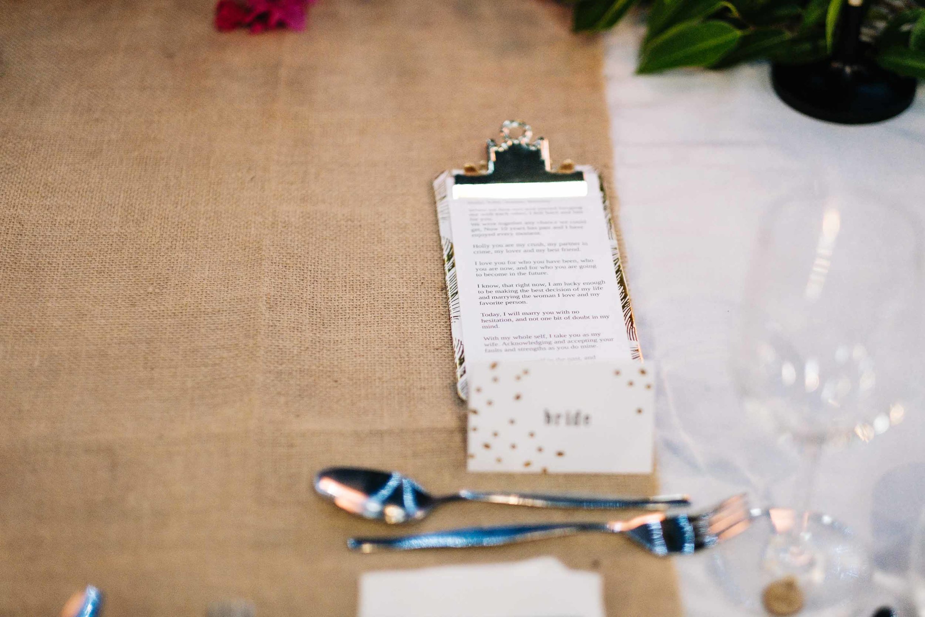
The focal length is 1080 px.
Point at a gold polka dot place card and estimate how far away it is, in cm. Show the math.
Pixel: (561, 417)
Edges: (470, 417), (653, 417)
Size in the image = 653 - 470 = 183 px
Real size ≈ 8.8 cm
Distance from the camera = focal length · real size / size in the image = 1080 · 8.8 / 183 = 51.9 cm
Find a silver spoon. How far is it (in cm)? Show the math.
Pixel: (420, 503)
Edges: (315, 486), (689, 503)
Size in the image = √((689 - 315)² + (503 - 486)²) = 374 px
Real size ≈ 17.8 cm
Distance from the camera = focal length · real size / size in the image = 1080 · 17.8 / 374 = 51.4 cm
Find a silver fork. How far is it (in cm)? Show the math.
Pixel: (638, 530)
Edges: (347, 544), (749, 522)
Size in the image = √((749 - 347)² + (544 - 522)²) = 403 px
Real size ≈ 18.8 cm
Distance from the camera = focal length · real size / size in the image = 1080 · 18.8 / 403 = 50.4 cm
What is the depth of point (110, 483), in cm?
52.5
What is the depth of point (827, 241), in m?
0.473
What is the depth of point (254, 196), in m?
0.651
